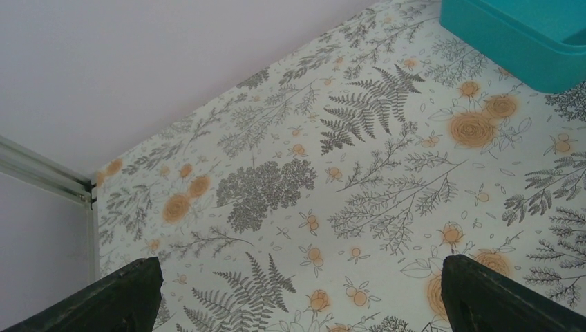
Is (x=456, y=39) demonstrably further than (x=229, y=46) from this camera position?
No

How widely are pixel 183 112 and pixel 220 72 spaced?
0.09 m

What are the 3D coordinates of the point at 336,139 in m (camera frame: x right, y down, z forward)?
(0.051, -0.031, 0.365)

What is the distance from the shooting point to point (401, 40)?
1.343 ft

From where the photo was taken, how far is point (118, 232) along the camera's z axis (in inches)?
15.77

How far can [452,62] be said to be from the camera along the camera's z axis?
0.37 m

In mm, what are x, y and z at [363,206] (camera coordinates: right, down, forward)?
(73, 43, 314)

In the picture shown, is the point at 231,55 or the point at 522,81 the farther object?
the point at 231,55

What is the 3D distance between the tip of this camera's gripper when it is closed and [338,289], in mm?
209

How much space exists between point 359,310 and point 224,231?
0.17 meters

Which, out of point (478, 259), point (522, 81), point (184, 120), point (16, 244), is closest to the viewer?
point (478, 259)

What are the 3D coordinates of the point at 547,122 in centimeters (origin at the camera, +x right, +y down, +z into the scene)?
(25.4, -4.2, 29.6)

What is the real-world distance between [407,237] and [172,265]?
26.5 cm

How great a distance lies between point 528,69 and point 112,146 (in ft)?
1.86

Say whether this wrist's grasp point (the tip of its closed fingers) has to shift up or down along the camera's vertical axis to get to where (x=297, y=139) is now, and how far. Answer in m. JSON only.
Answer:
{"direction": "up", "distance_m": 0.067}

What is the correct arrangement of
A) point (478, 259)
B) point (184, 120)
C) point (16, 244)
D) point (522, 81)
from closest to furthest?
1. point (478, 259)
2. point (522, 81)
3. point (16, 244)
4. point (184, 120)

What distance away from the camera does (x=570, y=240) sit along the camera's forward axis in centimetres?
24.5

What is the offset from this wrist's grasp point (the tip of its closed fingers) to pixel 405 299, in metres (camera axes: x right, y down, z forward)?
(0.097, 0.084, 0.167)

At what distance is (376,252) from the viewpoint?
0.946 feet

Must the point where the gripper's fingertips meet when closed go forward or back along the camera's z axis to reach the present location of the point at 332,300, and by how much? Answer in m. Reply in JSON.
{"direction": "forward", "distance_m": 0.185}

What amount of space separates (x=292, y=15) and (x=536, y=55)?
0.30 metres

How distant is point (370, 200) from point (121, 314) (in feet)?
0.88

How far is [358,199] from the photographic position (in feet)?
1.05

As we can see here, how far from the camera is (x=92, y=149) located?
1.531 ft

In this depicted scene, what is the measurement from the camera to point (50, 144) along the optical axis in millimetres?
434

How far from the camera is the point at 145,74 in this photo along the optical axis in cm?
41.6

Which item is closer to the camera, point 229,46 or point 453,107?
point 453,107
